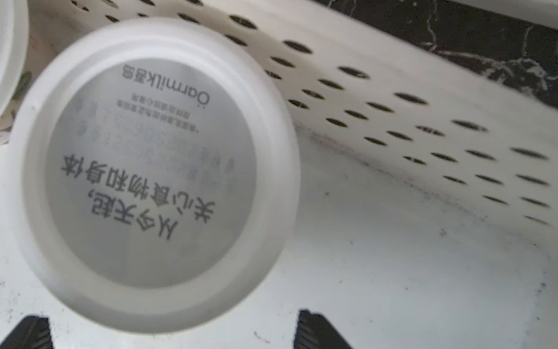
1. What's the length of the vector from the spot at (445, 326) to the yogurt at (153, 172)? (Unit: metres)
Around 0.143 m.
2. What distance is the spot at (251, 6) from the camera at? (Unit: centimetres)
Around 9.0 cm.
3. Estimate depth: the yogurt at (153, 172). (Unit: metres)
Around 0.090 m.
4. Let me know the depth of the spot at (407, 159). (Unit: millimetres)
Around 161 mm.
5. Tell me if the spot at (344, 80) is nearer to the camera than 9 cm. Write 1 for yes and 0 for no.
0
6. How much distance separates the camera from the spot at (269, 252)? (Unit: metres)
Around 0.092 m.
